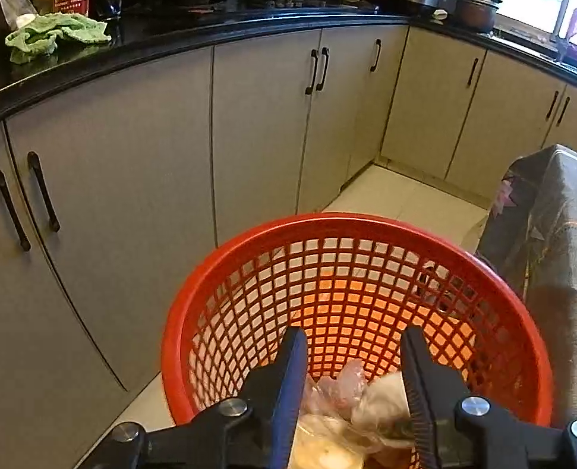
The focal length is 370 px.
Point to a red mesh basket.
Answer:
[357,227]

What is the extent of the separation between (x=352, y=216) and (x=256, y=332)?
11.1 centimetres

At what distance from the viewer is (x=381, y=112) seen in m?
1.542

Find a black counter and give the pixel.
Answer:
(59,66)

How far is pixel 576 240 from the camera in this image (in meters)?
0.261

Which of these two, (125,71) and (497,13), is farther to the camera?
(497,13)

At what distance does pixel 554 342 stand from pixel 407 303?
0.381 feet

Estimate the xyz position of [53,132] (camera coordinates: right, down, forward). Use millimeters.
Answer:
(-329, -137, 411)

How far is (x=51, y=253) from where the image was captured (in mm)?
480

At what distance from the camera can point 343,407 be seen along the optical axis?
0.275 meters

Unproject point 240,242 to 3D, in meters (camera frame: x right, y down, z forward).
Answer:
(-0.029, 0.005, 0.225)

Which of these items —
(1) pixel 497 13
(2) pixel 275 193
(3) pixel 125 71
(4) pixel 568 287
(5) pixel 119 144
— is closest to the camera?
(4) pixel 568 287

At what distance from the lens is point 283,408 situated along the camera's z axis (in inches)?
3.21

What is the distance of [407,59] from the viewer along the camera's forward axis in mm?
1435

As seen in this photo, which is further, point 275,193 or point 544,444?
point 275,193

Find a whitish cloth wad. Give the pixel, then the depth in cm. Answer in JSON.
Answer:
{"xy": [384, 396], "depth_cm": 23.0}

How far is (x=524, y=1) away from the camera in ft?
4.683

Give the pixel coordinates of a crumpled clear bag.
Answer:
[339,381]

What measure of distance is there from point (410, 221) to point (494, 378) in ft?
4.419

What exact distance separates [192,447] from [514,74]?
64.07 inches

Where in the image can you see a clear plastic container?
(324, 459)

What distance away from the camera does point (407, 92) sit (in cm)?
151.9
